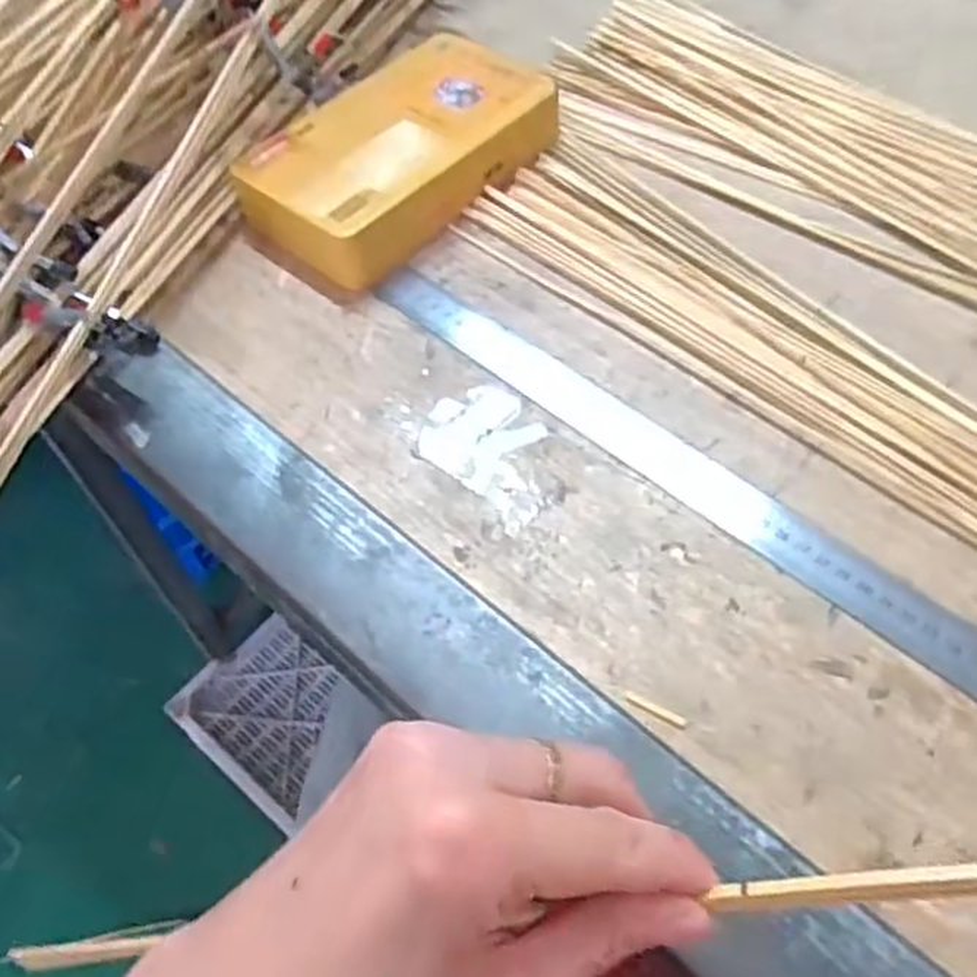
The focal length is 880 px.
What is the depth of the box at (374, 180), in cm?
53.6
